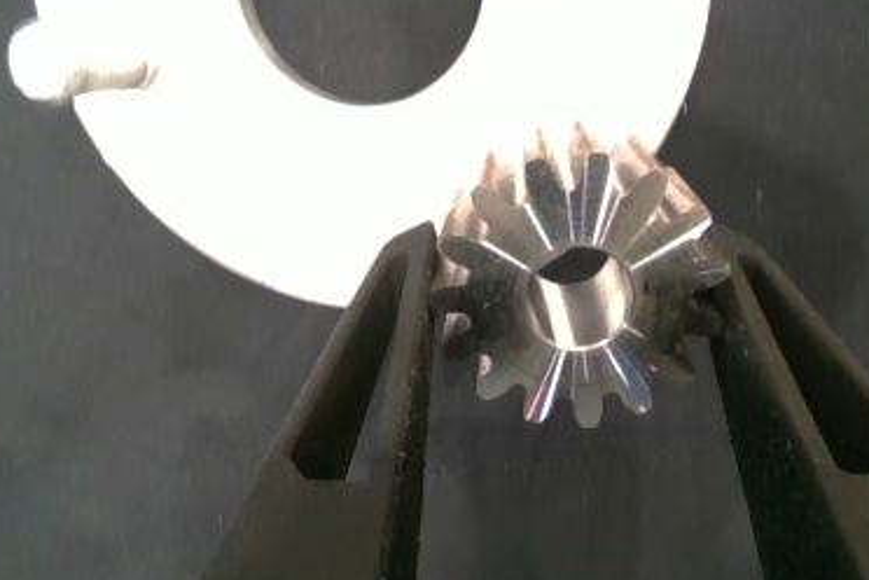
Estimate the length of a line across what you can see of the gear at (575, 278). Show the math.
True size ≈ 4.3 cm
Edges: (527, 416), (624, 143)
Size in the image = √((624 - 527)² + (416 - 143)²) = 290 px
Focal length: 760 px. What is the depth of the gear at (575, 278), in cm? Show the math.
Depth = focal length · true size / size in the image = 760 · 4.3 / 290 = 11.3 cm
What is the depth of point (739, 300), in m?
0.099
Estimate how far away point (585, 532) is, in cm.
19.3
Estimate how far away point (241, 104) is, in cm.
16.3
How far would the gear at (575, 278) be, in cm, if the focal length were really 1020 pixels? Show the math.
Depth = focal length · true size / size in the image = 1020 · 4.3 / 290 = 15.1 cm
